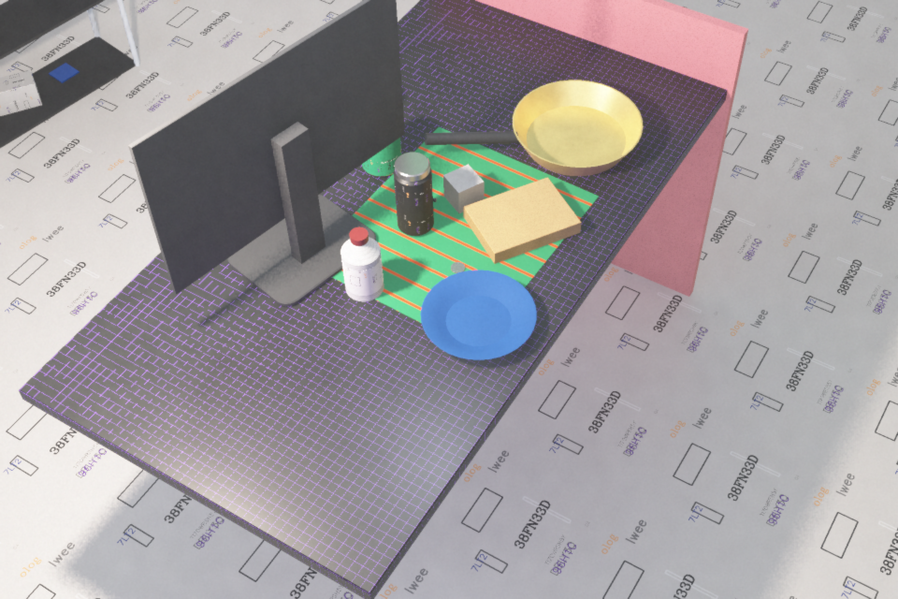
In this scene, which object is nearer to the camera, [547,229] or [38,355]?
[547,229]

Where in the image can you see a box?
[521, 220]

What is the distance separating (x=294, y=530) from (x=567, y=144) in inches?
35.92

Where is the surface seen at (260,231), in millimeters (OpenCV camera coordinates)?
(-307, -111, 1937)

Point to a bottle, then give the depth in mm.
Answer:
(362, 266), 1914 mm

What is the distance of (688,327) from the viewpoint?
272.2 cm

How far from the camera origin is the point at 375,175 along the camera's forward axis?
2.166 meters

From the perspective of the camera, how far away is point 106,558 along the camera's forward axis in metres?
2.375

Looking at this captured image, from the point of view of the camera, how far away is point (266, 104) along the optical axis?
178.1 centimetres

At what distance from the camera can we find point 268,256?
2.037 metres

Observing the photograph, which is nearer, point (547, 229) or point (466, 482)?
point (547, 229)

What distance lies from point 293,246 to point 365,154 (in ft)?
0.659

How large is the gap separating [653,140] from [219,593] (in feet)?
3.962

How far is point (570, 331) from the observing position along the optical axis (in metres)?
2.720

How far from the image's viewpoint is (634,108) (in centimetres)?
221.4

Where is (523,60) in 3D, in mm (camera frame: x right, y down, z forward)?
(149, -478, 2378)

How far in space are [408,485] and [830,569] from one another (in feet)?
3.351

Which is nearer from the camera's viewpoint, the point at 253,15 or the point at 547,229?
the point at 547,229

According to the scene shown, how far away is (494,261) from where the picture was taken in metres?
2.025
